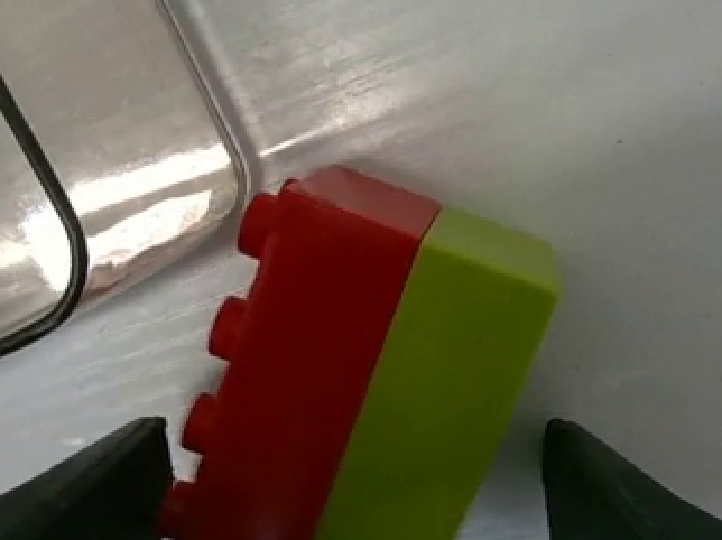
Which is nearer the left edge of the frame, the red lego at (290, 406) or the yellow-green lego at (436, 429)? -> the red lego
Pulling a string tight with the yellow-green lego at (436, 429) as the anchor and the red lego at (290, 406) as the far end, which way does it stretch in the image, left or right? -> left
